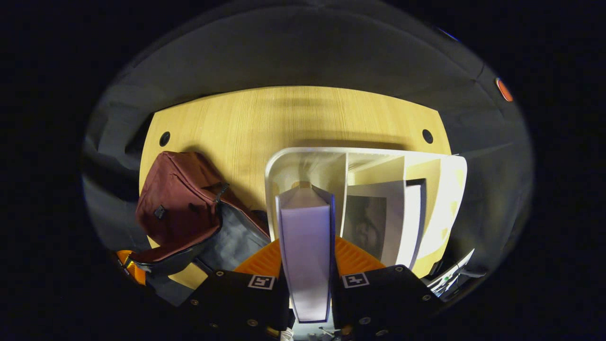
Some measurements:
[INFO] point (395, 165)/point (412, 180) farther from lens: point (395, 165)
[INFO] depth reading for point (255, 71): 24.3 centimetres
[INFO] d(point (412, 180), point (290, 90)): 38.9 centimetres
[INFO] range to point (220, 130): 33.8 centimetres
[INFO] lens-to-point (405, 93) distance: 31.0 centimetres
